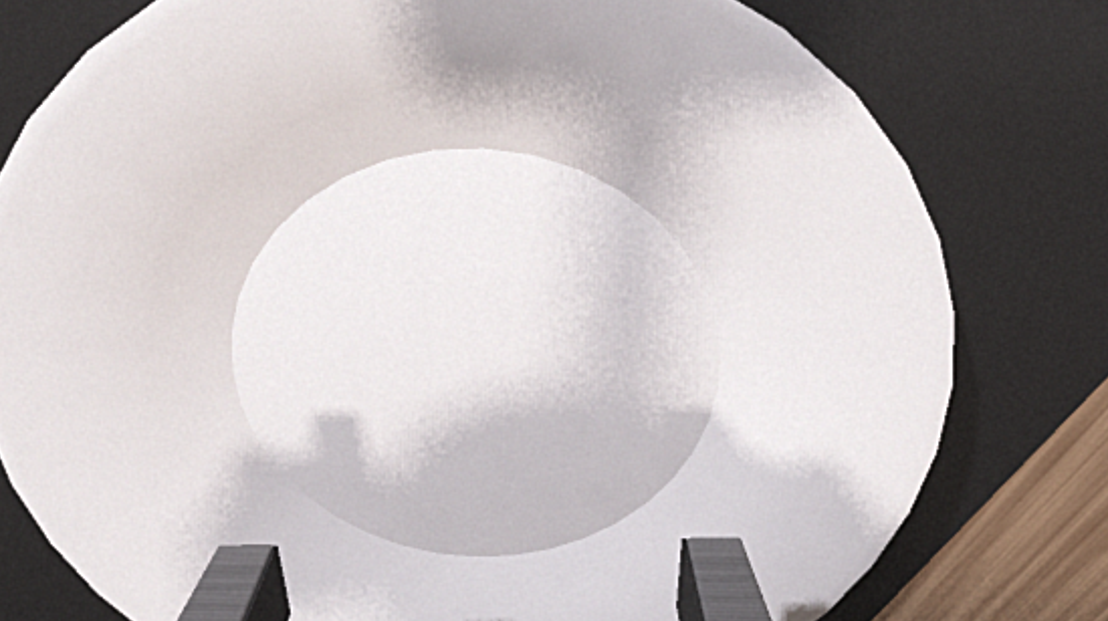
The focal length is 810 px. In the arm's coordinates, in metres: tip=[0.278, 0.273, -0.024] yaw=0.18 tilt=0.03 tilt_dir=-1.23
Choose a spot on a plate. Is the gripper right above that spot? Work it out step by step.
Plate: pixel (461, 317)
Spot straight below the gripper: (495, 392)
Error right in the picture ≈ -0.006 m
Error up in the picture ≈ 0.017 m
Picture right, in the arm's axes = (cos(yaw), sin(yaw)) = (cos(0.18), sin(0.18)) = (0.984, 0.179)
Picture up, in the arm's axes = (-sin(yaw), cos(yaw)) = (-0.179, 0.984)
Move = error right · picture right + error up · picture up = -0.006 · (0.984, 0.179) + 0.017 · (-0.179, 0.984) = (-0.009, 0.016) m
Goal = tip + move = (0.278, 0.273) + (-0.009, 0.016) = (0.269, 0.289) m
Length of the move = √((-0.009)² + 0.016²) = 0.018 m
Lined up (within 0.02 m)? 0.018 < 0.02, so yes
